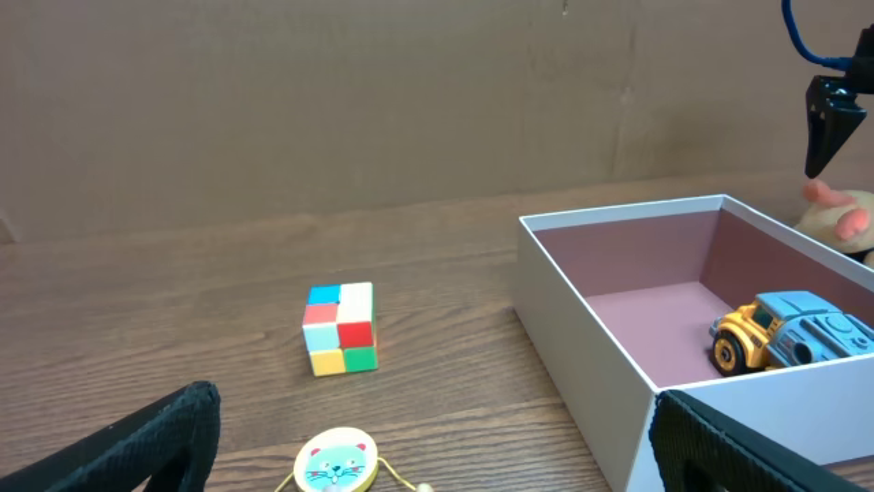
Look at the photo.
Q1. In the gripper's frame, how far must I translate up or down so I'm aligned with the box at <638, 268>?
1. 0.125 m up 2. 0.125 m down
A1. 2

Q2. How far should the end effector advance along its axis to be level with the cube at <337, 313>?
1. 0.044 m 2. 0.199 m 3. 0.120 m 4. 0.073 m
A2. 2

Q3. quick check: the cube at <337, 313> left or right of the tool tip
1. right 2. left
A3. 2

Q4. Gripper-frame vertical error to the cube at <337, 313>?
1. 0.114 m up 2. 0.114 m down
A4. 2

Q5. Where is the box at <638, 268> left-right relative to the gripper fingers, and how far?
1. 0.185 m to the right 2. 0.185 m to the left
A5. 1

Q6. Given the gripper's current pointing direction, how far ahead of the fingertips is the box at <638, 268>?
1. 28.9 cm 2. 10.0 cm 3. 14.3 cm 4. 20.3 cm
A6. 1

